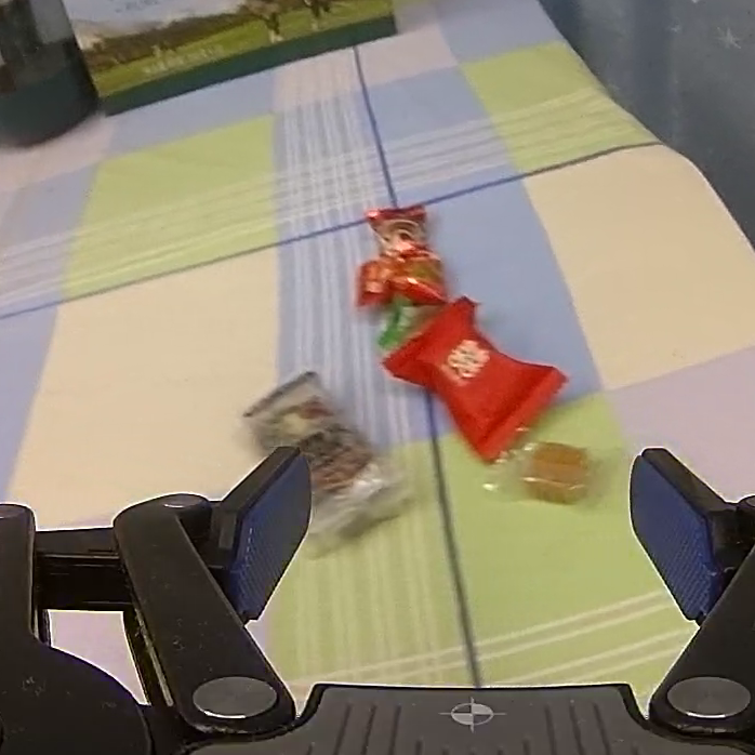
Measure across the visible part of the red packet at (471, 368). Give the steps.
Real span ≈ 6.3 cm
Endpoints: (425, 326), (530, 423)
Span in the image = sqrt((530 - 425)^2 + (423 - 326)^2) = 143 px
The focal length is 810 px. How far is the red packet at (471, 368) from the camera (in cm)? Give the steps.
Depth = focal length * real span / span in the image = 810 * 6.3 / 143 = 35.7 cm
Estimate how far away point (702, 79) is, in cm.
89.5
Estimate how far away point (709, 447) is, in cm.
31.4
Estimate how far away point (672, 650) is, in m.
0.251
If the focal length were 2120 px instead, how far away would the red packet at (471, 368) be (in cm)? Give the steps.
Depth = focal length * real span / span in the image = 2120 * 6.3 / 143 = 93.4 cm
